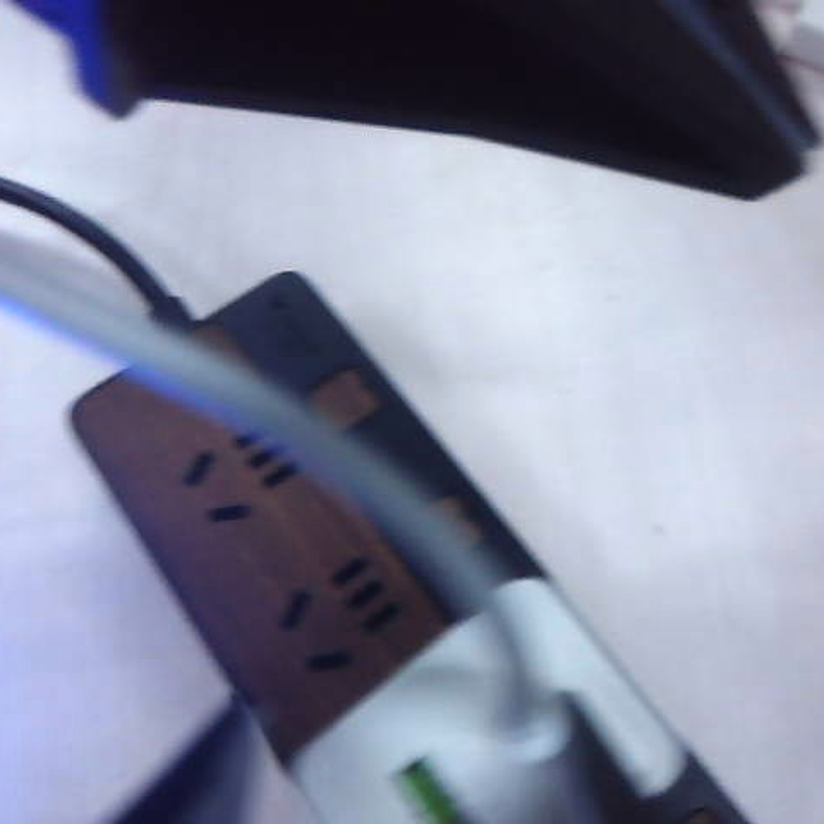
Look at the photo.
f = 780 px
In the left-right direction, the charger seen at <488, 723> is displaced from the claw by 1.0 centimetres to the right.
In end-effector coordinates, the vertical delta from the gripper's pointing axis to the charger seen at <488, 723> is 5.5 centimetres down.
Along the gripper's pointing direction, the charger seen at <488, 723> lies ahead of the fingertips by 4.0 centimetres.
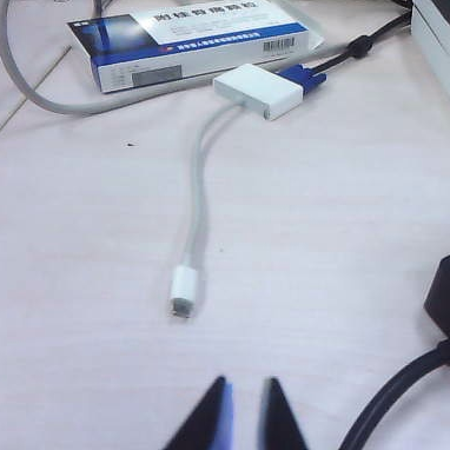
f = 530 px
In the left-right direction, the blue-and-white box seen at <190, 34> is displaced from the claw by 8.8 centimetres to the left.
Along the gripper's pointing direction, the blue-and-white box seen at <190, 34> lies ahead of the fingertips by 39.2 centimetres.
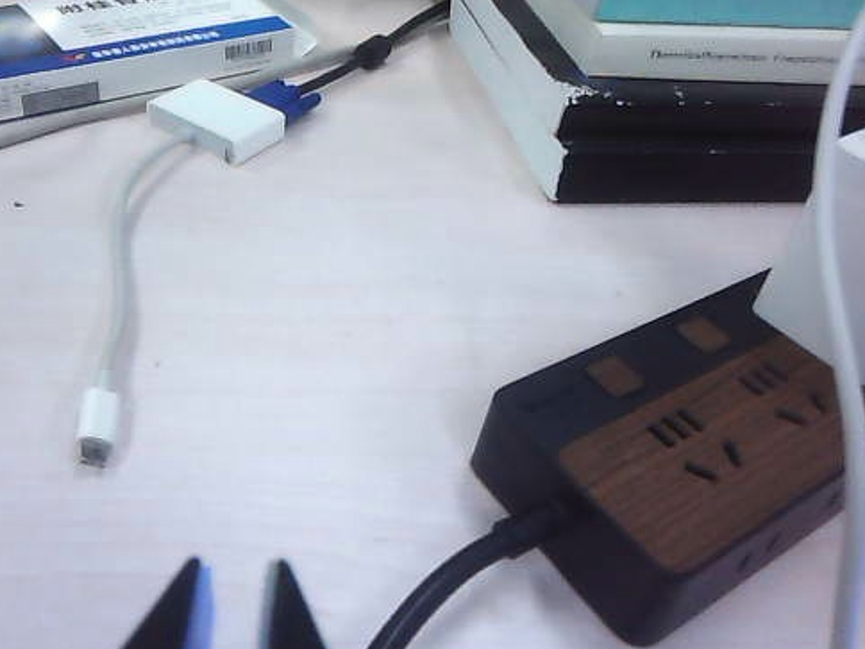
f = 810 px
In the left-right direction, the charger seen at <824, 281> is displaced from the claw by 16.5 centimetres to the right.
Along the gripper's pointing direction, the charger seen at <824, 281> lies ahead of the fingertips by 15.3 centimetres.
